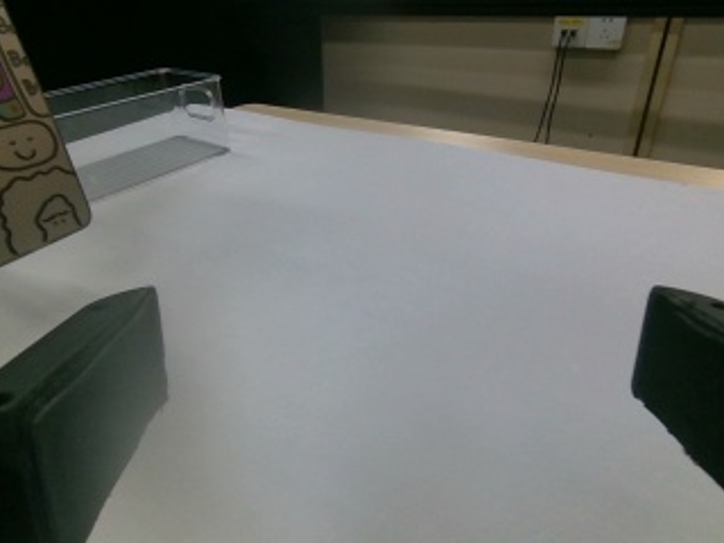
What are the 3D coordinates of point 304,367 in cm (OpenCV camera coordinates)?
(-2.7, 4.5, 22.9)

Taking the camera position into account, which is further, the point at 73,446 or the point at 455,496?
the point at 455,496

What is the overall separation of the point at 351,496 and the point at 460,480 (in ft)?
0.129

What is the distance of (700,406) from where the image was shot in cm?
8.0

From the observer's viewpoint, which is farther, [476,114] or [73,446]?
[476,114]

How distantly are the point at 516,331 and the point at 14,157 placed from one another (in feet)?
0.842

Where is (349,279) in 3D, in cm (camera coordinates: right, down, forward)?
(-0.7, 0.5, 29.1)

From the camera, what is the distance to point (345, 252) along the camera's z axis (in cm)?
31.7

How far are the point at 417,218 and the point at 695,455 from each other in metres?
0.281

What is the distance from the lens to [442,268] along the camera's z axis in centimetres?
29.5

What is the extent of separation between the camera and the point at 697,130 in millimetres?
1287

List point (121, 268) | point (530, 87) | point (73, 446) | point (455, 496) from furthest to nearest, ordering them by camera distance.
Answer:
point (530, 87) → point (121, 268) → point (455, 496) → point (73, 446)

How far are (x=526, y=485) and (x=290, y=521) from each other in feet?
0.273

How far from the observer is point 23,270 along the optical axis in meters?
0.318

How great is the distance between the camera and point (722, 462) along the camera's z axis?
7.6cm

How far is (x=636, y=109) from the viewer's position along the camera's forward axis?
4.351ft

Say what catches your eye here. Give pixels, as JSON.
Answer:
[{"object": "clear tray", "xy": [134, 116]}]

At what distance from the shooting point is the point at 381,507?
0.555ft
